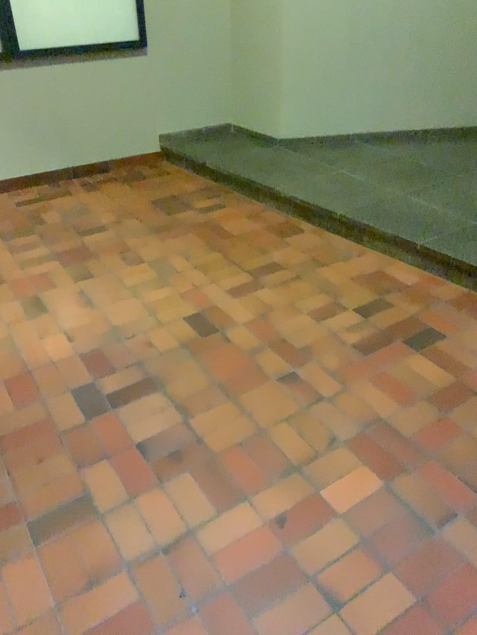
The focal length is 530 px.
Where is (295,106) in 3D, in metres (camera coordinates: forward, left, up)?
(4.11, -0.45, 1.60)

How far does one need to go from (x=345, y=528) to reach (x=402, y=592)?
0.23 meters

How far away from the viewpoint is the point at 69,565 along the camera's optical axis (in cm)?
148

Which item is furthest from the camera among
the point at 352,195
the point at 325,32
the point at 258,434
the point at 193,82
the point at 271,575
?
the point at 193,82

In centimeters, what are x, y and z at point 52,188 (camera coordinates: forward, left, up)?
(394, 139, 91)

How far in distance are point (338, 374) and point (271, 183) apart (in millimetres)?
1878

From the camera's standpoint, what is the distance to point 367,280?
278cm

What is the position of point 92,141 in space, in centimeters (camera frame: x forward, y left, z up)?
(407, 113, 131)

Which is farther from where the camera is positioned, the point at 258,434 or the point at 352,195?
the point at 352,195

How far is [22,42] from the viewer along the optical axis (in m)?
3.51

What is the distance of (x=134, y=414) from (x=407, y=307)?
4.58ft

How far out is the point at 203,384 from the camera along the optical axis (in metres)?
2.11

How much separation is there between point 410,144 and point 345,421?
3108mm

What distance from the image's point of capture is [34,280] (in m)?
2.83

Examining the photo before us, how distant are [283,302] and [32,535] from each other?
1.51 metres

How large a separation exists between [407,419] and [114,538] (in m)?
1.09

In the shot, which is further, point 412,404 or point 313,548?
point 412,404

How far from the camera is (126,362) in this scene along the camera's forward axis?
2234mm

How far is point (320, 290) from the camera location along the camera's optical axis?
2699mm

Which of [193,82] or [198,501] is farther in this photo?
[193,82]

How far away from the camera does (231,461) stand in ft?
5.84

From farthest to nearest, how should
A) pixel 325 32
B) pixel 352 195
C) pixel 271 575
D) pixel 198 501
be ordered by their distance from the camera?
pixel 325 32
pixel 352 195
pixel 198 501
pixel 271 575

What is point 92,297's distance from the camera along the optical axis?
8.75 feet
